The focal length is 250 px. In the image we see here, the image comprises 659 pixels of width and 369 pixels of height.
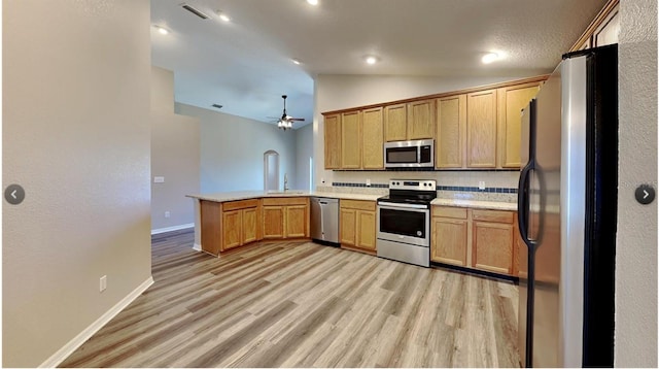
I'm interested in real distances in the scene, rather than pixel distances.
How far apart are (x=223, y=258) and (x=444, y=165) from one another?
348 centimetres

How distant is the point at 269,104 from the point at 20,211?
6.35 m

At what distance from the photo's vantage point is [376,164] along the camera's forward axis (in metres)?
4.29

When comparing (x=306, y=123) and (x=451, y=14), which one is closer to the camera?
(x=451, y=14)

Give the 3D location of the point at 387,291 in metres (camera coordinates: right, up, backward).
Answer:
(0.62, -1.14, -2.73)

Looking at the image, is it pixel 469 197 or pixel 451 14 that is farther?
pixel 469 197

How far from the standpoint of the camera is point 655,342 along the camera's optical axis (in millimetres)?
645

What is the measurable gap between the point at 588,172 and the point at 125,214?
3208mm

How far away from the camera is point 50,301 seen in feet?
5.43

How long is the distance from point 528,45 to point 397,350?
3.59 meters

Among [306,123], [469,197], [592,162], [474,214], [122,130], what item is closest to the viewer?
[592,162]

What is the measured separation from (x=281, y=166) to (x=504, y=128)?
788 cm

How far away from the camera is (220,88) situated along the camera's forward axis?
602 centimetres

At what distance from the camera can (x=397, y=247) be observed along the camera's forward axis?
363cm

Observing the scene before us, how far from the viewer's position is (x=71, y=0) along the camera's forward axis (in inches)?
70.8

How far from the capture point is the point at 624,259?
756 mm

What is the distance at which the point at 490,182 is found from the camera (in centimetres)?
355

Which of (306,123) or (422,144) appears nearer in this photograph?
(422,144)

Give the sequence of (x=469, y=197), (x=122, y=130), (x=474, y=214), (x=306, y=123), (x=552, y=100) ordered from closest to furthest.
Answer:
1. (x=552, y=100)
2. (x=122, y=130)
3. (x=474, y=214)
4. (x=469, y=197)
5. (x=306, y=123)

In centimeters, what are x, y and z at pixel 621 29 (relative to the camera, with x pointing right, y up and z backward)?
(97, 51, -84)

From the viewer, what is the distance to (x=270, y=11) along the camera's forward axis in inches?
119

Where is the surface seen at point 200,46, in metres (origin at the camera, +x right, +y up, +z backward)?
(-2.14, 2.27, -4.20)

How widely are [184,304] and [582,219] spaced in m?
2.92
